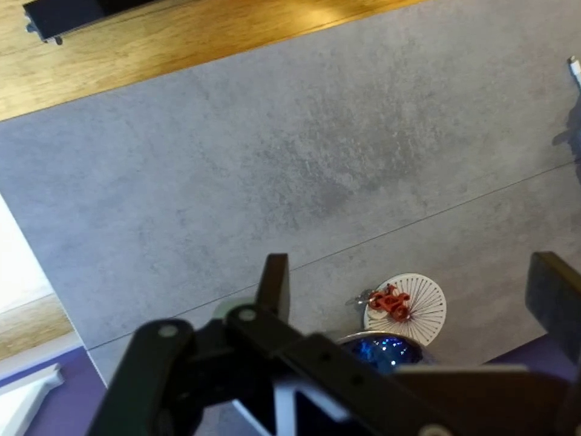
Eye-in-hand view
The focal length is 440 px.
Which one's nearer, the point at x=156, y=174 or the white disc at x=428, y=302? the point at x=156, y=174
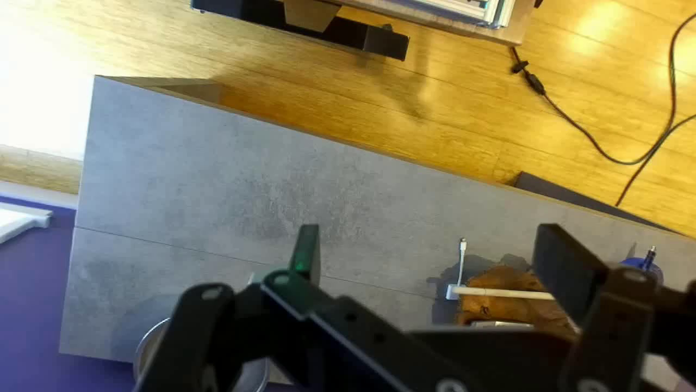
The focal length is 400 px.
Which one's nearer, the point at x=121, y=23 or the dish at x=144, y=348? the dish at x=144, y=348
